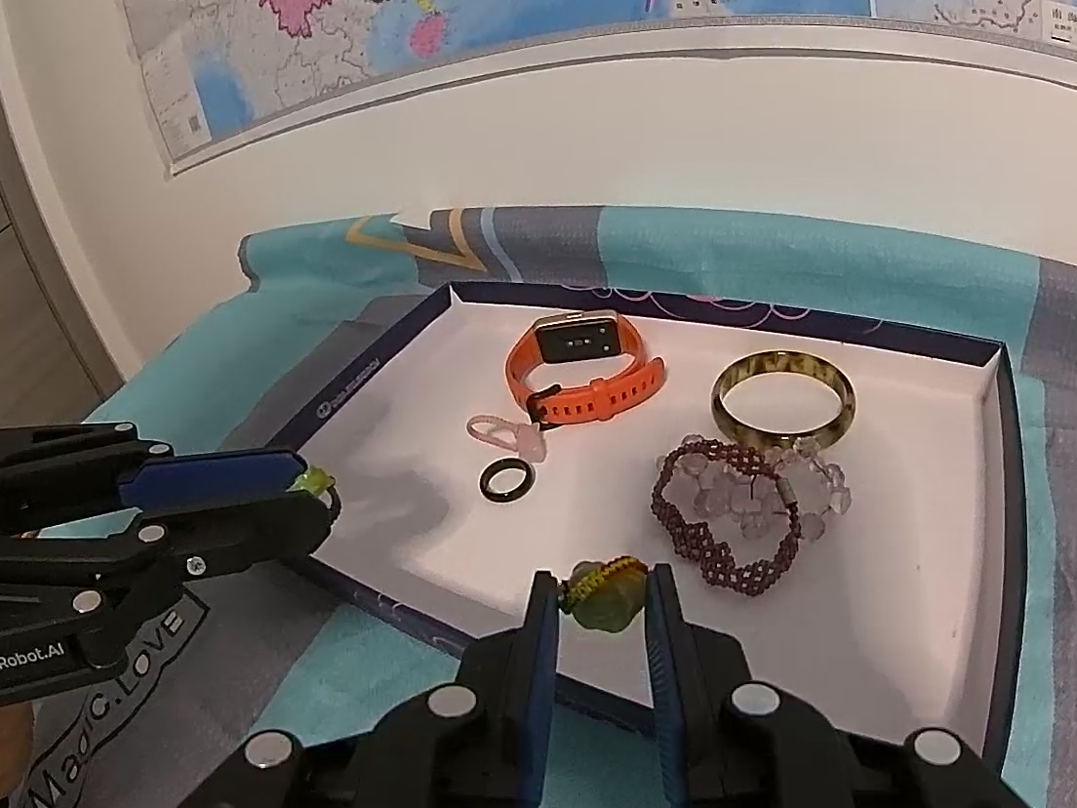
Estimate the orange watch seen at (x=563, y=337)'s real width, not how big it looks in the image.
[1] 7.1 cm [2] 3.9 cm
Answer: 1
